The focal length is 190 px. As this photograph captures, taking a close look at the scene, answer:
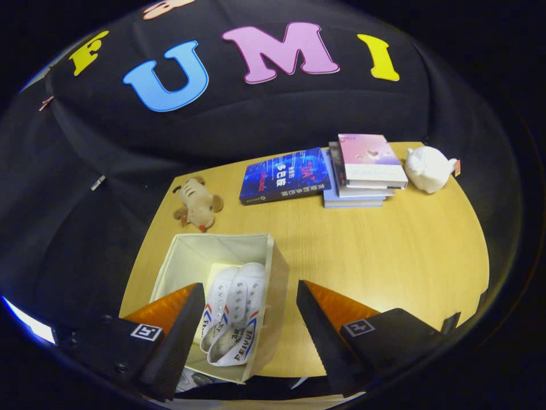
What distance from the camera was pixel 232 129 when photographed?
0.71 meters

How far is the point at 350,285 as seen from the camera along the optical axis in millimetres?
337

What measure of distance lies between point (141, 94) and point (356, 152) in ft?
2.79

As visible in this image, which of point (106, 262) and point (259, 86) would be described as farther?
point (106, 262)

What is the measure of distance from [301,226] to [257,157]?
0.49 metres

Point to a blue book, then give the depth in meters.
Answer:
(285, 175), 0.549 meters

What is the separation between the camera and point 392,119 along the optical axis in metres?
0.63

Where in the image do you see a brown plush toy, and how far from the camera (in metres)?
(197, 204), 0.562 metres

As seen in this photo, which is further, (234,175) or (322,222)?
(234,175)

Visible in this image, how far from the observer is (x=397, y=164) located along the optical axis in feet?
1.37

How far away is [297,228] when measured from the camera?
0.48 m

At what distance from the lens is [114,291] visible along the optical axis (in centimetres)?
63.1

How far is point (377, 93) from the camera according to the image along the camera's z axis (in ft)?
1.78

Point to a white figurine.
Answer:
(428, 168)

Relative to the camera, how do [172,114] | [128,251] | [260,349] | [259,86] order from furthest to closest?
[128,251] > [172,114] > [259,86] > [260,349]

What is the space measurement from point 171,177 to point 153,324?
3.380 ft

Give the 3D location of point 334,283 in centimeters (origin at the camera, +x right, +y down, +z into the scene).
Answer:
(13.5, 18.8, 35.0)

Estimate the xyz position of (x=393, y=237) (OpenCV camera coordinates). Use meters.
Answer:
(0.297, 0.086, 0.381)

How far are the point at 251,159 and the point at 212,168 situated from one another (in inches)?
7.44

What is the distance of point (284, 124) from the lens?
0.70m
